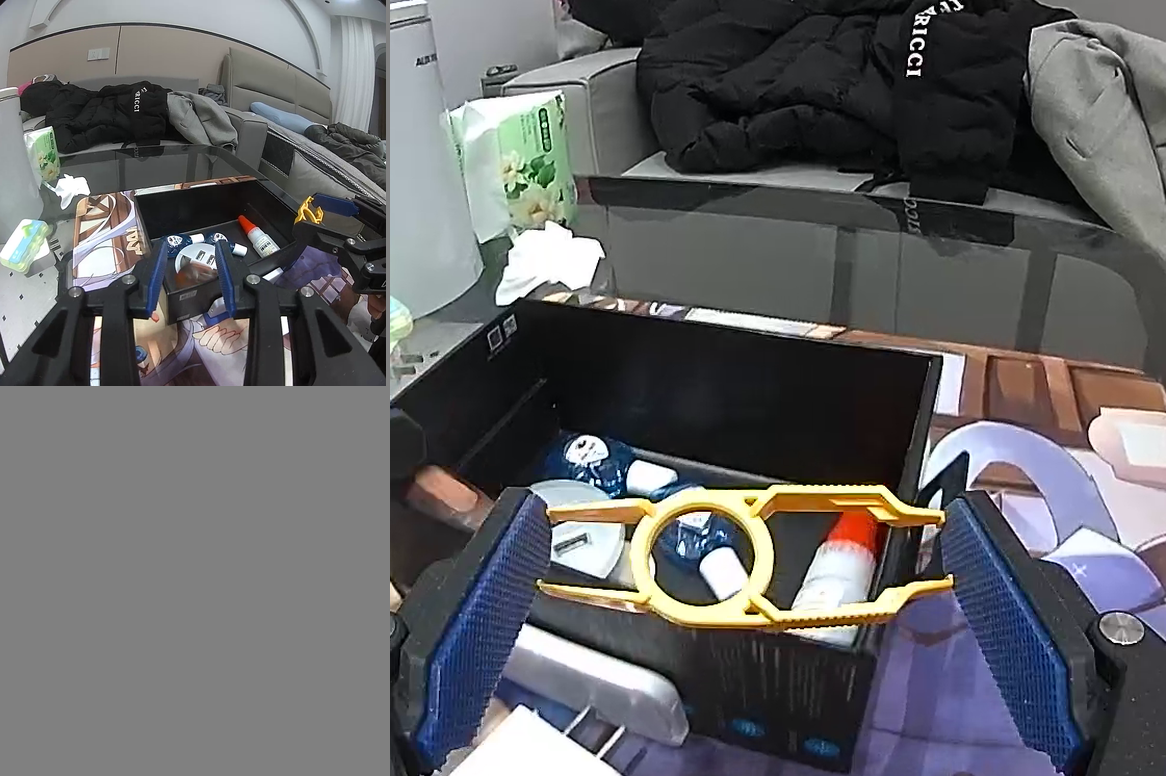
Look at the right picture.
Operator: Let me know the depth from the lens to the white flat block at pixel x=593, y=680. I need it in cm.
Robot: 15.6 centimetres
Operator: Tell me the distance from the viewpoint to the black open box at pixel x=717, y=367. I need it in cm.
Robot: 24.1 centimetres
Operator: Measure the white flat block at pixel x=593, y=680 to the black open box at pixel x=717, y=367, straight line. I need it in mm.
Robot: 125 millimetres
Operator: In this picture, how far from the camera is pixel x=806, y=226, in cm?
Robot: 51.7 centimetres
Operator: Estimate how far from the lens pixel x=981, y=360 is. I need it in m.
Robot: 0.340 metres
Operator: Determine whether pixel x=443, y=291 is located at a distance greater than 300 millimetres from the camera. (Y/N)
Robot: Y
